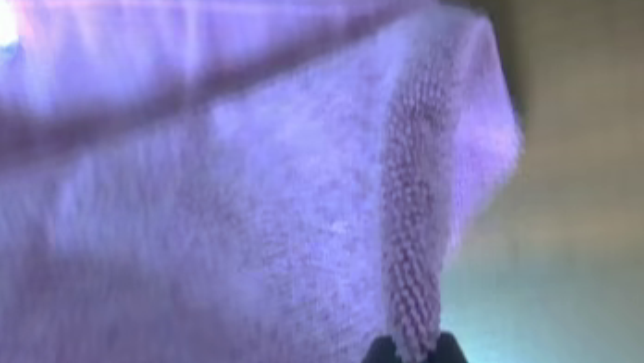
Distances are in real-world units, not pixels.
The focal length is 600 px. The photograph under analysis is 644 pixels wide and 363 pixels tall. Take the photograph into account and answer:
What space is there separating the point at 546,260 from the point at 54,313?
0.203m

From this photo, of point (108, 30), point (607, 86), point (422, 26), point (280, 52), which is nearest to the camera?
point (607, 86)

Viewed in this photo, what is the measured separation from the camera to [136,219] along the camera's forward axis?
0.860 feet

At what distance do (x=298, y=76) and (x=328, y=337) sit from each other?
9.9 centimetres

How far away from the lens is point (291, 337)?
233 mm

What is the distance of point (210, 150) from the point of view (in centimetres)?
24.9

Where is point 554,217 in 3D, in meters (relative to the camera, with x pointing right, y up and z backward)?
(0.081, -0.013, -0.201)

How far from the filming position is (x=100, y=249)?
0.877 ft

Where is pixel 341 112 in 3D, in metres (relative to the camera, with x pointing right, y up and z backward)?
(0.008, 0.026, -0.225)

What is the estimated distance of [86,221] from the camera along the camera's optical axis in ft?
0.888

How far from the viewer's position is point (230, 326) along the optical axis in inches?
9.60

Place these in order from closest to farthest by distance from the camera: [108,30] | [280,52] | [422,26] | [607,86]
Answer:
[607,86] < [422,26] < [280,52] < [108,30]

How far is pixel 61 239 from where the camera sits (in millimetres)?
274

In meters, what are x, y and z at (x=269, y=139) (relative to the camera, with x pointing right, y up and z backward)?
(-0.020, 0.016, -0.239)

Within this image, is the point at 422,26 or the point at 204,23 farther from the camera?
the point at 204,23

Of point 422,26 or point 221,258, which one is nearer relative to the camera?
point 422,26

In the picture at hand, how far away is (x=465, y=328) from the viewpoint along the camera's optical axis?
0.215 metres

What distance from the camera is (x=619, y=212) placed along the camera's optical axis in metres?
0.193

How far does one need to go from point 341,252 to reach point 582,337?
0.091 meters

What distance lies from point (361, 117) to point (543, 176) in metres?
0.069

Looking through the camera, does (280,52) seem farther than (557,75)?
Yes

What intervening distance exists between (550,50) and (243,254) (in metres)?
0.139

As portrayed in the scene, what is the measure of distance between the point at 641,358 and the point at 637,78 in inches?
3.75
